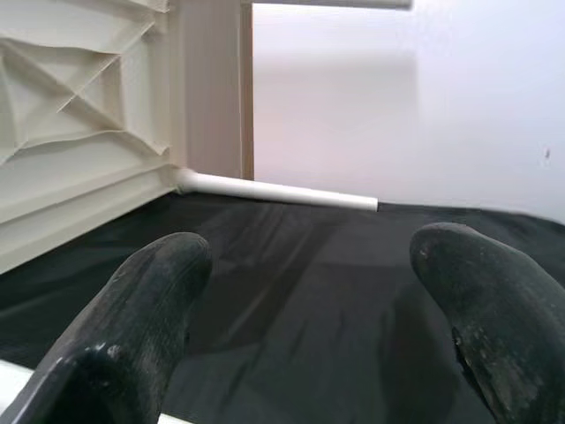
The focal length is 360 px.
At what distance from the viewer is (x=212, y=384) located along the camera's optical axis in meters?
0.285

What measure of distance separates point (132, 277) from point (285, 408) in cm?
23.6

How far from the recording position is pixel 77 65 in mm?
427

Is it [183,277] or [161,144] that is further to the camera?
[161,144]

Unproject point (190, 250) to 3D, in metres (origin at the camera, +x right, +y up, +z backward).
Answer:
(-0.022, -0.011, -0.087)

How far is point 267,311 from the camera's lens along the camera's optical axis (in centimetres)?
38.8

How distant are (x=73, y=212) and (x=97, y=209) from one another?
42mm

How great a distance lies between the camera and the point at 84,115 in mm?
443

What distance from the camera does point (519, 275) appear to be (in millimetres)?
67

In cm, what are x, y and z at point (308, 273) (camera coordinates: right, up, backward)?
(3.7, -8.6, -46.7)

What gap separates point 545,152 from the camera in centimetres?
61.1

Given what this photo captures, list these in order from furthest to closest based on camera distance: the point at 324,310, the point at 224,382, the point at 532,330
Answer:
1. the point at 324,310
2. the point at 224,382
3. the point at 532,330

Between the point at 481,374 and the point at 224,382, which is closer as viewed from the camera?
the point at 481,374

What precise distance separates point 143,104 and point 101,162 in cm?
12.4

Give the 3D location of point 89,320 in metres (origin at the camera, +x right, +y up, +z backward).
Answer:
(-0.032, -0.019, -0.061)

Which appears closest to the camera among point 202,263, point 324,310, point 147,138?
point 202,263

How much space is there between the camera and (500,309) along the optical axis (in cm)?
6.8

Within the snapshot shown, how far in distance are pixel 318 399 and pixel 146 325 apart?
249 millimetres

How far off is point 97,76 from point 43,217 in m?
0.188

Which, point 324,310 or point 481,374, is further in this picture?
point 324,310

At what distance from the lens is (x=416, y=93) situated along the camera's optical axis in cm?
67.8

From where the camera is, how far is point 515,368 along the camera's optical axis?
0.064 m
